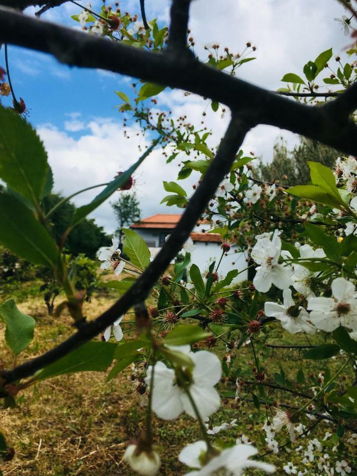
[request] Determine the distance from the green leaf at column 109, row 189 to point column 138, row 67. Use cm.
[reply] 6.7 cm
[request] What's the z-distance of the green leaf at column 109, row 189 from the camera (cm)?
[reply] 25.6 cm
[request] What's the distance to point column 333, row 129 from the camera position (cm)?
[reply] 25.4 cm
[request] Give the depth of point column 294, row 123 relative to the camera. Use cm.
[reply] 25.3 cm
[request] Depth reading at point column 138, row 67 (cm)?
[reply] 24.9 cm
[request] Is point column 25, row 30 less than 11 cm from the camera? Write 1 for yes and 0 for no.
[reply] 0
